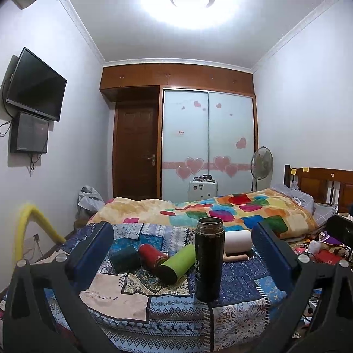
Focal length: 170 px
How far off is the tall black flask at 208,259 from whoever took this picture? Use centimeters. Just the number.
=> 30.5
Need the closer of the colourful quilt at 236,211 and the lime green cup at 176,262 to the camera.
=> lime green cup
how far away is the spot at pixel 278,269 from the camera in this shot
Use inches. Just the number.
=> 2.7
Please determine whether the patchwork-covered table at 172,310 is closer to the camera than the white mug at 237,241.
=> Yes.
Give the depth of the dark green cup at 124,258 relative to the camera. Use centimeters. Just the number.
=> 44.0
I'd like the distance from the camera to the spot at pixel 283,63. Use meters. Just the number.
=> 1.408
